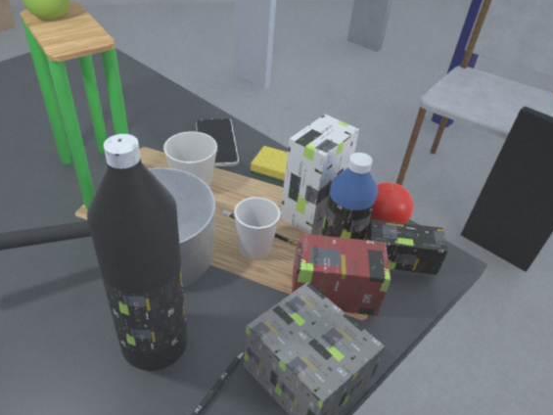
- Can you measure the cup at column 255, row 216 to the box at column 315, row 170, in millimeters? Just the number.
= 116
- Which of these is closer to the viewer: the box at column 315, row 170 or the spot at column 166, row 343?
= spot at column 166, row 343
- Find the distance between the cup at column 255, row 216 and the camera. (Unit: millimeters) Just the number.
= 750
